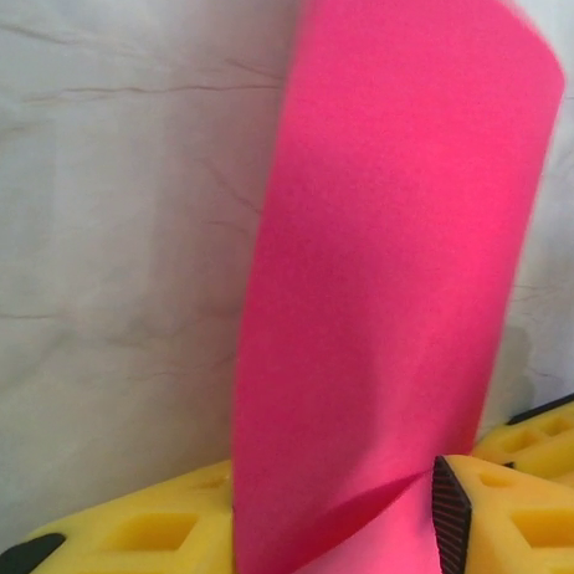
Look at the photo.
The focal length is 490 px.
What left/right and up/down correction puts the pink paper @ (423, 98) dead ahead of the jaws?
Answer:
1.5 cm to the right, then 6.5 cm up
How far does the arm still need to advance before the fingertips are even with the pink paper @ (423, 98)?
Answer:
Around 4.4 cm
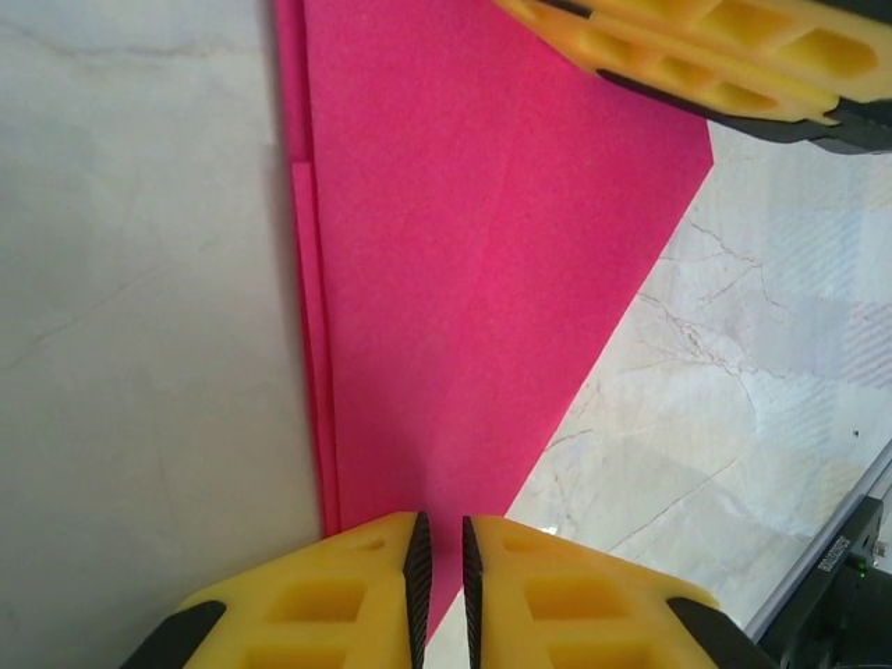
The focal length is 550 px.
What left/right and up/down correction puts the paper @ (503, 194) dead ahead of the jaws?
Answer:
1.1 cm to the right, then 5.3 cm up
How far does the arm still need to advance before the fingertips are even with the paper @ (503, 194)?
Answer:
Around 2.7 cm
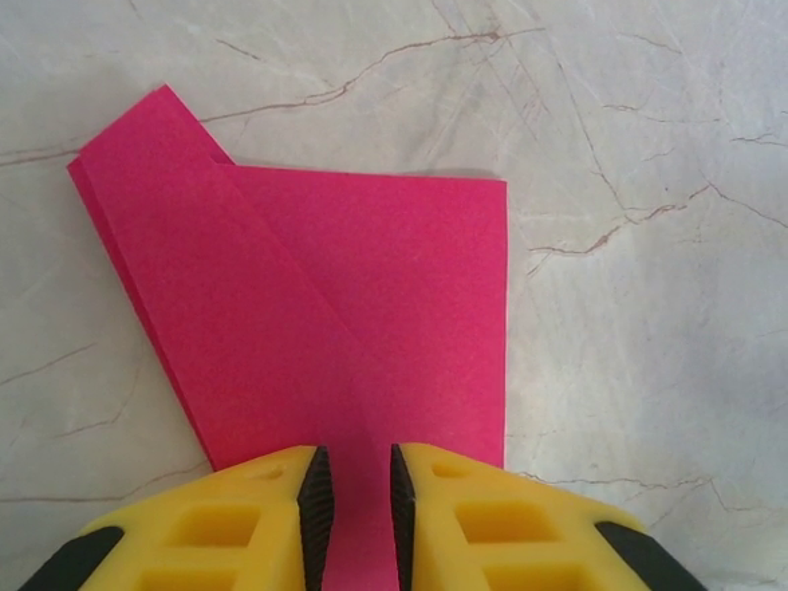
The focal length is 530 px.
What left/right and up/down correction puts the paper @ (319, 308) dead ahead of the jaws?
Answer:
0.6 cm to the left, then 2.7 cm up
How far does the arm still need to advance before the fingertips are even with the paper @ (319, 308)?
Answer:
Around 1.1 cm
